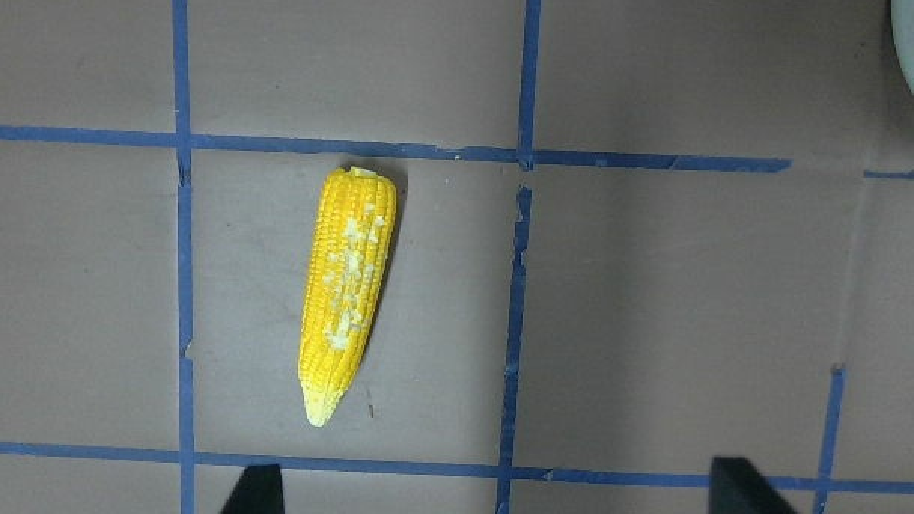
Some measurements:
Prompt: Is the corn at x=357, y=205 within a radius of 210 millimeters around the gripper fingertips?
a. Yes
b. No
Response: b.

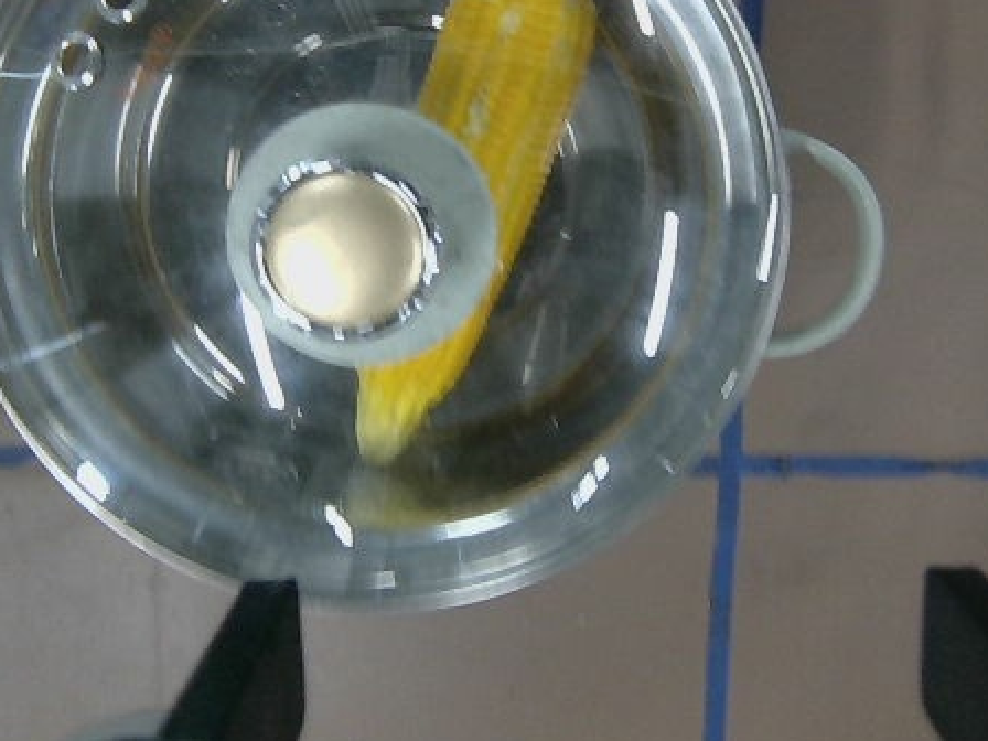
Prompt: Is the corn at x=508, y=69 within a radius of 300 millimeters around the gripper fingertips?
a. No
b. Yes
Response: b.

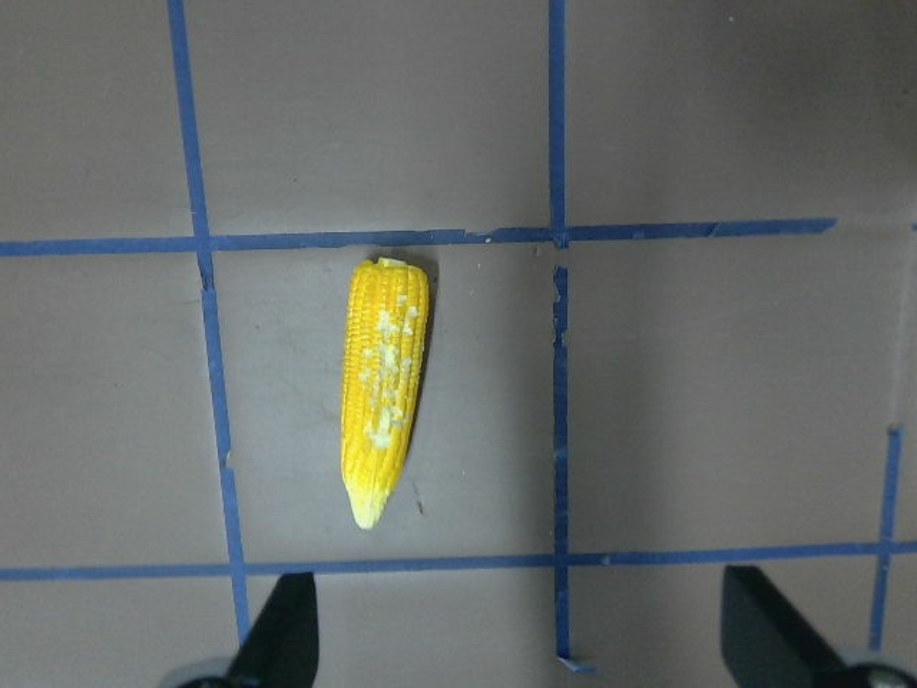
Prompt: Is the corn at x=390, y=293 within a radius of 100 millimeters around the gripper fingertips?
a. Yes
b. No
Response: b.

